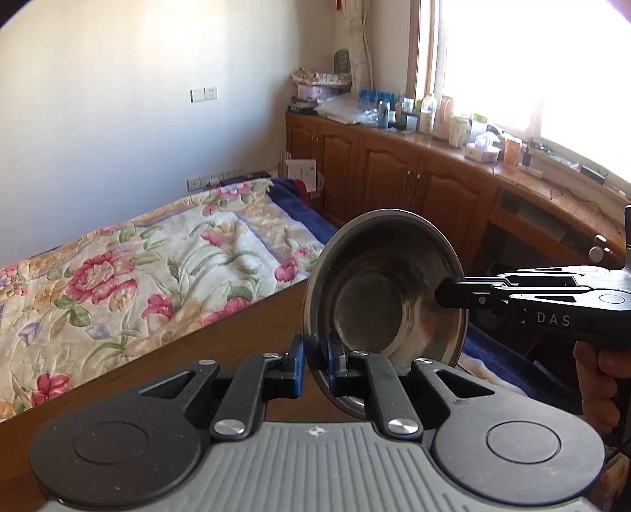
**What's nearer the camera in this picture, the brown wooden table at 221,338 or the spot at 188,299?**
the brown wooden table at 221,338

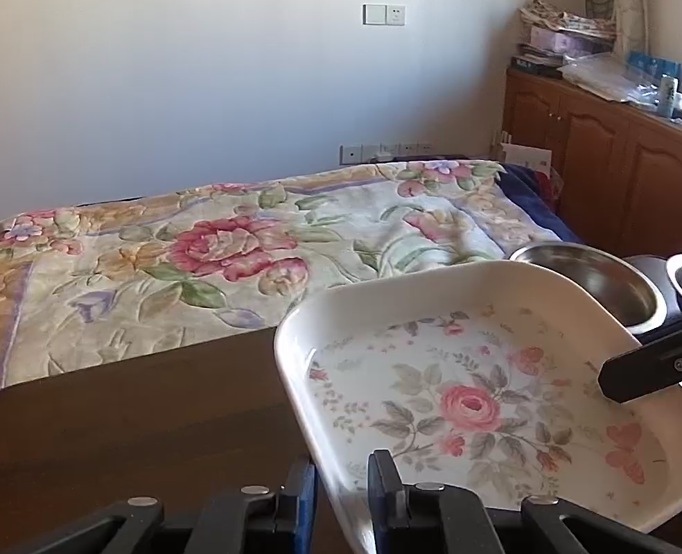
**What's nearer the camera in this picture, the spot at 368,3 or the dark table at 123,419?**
the dark table at 123,419

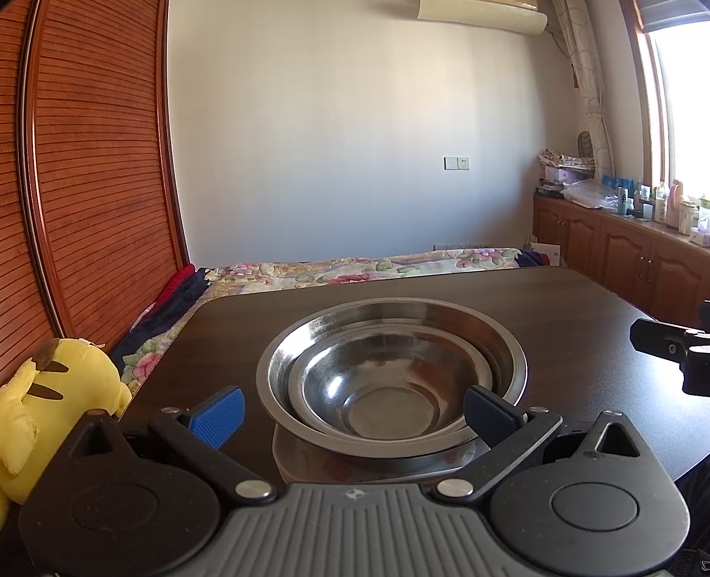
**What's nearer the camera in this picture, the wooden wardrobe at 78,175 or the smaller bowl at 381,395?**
the smaller bowl

